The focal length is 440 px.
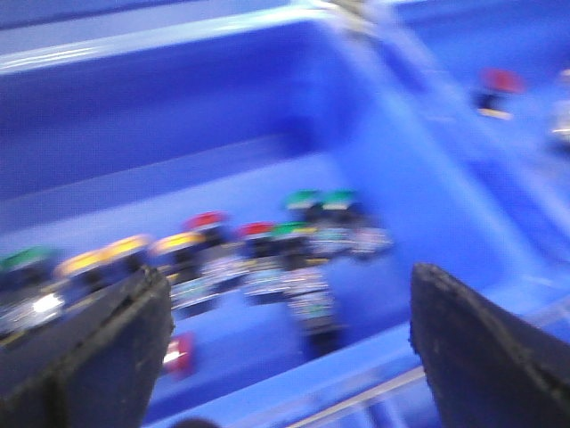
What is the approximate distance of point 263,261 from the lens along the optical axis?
425 millimetres

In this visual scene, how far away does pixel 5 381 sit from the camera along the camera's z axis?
2.43 inches

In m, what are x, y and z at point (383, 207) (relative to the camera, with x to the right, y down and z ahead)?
(0.101, 0.014, 0.452)

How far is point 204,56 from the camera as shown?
0.419m

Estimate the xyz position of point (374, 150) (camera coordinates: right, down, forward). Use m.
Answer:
(0.089, -0.044, 0.436)

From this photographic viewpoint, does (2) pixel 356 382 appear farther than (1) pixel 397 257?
No

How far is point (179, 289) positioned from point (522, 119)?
51.1 cm

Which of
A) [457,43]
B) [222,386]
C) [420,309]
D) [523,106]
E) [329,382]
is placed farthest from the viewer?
[523,106]

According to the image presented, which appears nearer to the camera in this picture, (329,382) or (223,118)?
(329,382)

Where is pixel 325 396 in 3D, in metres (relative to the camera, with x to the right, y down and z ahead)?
(0.023, 0.118, 0.256)

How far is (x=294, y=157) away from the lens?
1.766 ft

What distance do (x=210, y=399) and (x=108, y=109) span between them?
0.931 ft

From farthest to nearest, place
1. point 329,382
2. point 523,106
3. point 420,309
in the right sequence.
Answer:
point 523,106 > point 329,382 > point 420,309

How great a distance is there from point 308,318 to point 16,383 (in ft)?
1.154

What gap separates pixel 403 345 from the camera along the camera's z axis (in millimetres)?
261

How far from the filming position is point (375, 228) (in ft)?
1.483

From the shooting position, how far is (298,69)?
1.572ft

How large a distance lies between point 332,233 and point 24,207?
0.327 metres

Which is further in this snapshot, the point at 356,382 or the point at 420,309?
the point at 356,382

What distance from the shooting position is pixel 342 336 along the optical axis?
0.414 m

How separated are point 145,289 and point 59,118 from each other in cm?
37.8

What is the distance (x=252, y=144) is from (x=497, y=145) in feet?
0.936

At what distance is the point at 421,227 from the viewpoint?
0.394 meters
